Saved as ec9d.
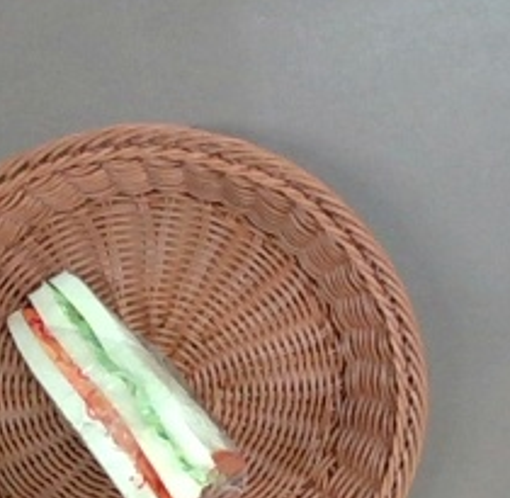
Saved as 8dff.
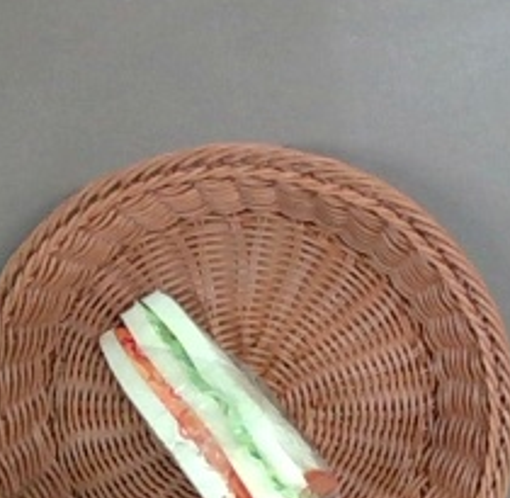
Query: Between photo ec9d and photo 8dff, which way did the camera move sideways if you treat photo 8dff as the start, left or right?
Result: right
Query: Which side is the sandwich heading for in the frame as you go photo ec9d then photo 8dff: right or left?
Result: right
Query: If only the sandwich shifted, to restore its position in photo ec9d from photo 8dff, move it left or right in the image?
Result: left
